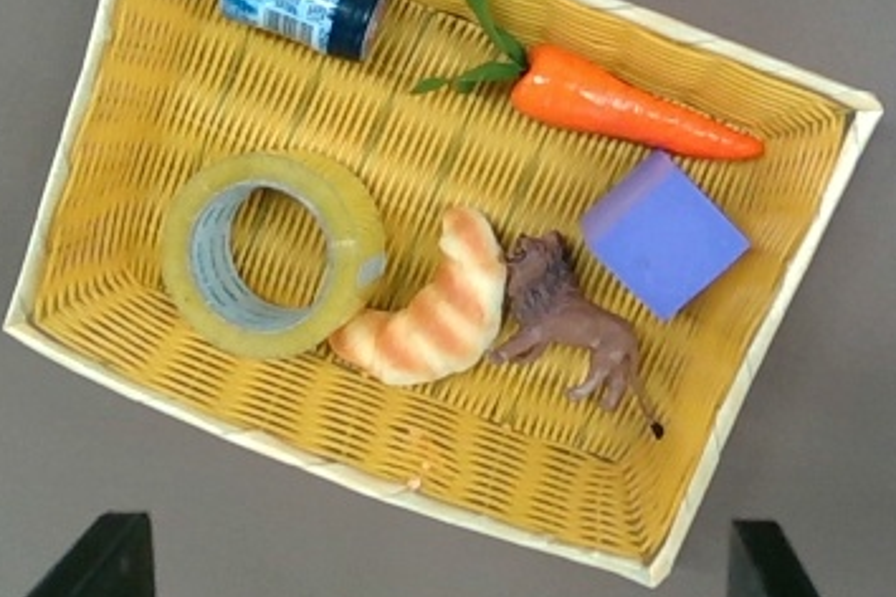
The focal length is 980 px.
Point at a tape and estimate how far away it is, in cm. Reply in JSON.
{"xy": [251, 327], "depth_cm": 52.8}
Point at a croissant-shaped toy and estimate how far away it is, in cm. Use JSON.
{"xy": [416, 345], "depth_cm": 54.6}
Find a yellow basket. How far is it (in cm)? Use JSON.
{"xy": [484, 449], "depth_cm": 57.0}
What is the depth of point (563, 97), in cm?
52.3
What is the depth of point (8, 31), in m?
0.564
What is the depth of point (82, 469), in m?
0.606
